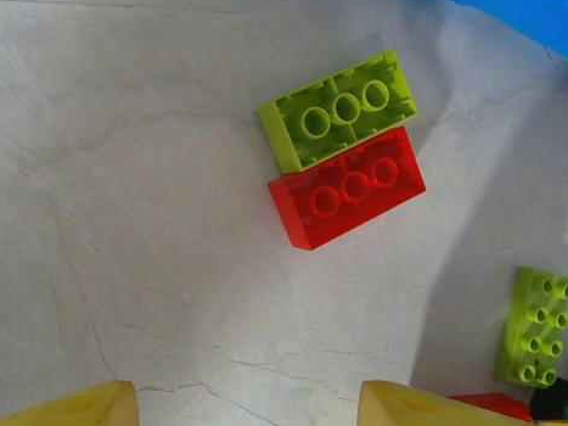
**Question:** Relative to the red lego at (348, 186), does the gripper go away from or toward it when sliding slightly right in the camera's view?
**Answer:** toward

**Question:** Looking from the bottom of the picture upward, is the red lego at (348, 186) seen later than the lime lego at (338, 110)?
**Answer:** no

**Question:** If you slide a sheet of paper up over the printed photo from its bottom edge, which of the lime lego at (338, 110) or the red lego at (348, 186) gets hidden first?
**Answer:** the red lego

